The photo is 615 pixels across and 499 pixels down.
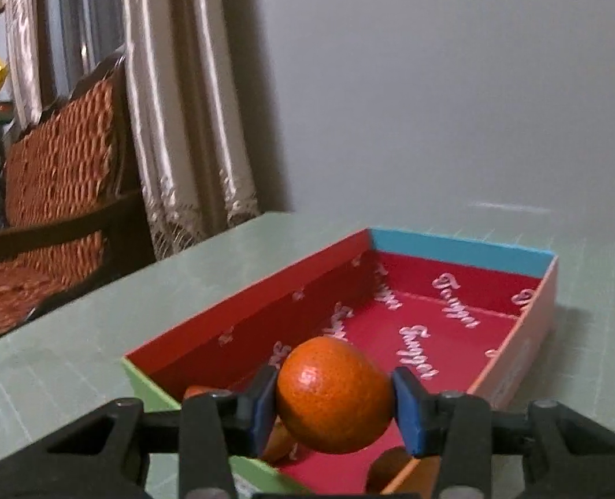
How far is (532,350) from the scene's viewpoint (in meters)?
0.245

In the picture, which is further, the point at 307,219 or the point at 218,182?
the point at 218,182

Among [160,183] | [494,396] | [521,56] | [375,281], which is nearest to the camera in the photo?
[494,396]

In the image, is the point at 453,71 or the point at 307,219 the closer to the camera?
the point at 453,71

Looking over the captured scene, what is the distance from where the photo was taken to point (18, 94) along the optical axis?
1.738 m

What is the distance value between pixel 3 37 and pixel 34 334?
2393 mm

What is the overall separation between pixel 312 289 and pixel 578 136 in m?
0.385

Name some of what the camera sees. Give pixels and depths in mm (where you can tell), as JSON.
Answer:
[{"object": "orange tangerine", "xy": [332, 392]}, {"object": "open red box", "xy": [456, 298], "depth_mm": 342}]

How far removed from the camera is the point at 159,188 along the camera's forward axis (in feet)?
2.564

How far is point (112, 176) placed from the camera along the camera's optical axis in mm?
881

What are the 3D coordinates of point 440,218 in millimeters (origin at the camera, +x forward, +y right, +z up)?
(616, 195, 47)

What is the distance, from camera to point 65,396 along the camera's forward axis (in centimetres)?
29.5

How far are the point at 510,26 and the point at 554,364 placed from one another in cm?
42.8

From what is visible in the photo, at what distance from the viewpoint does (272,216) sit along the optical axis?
0.738 m

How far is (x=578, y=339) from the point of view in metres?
0.267

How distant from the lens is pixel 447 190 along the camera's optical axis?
0.594 meters

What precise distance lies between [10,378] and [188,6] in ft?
2.249

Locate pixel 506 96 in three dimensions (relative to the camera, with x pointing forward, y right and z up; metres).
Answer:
(0.492, 0.253, 0.203)
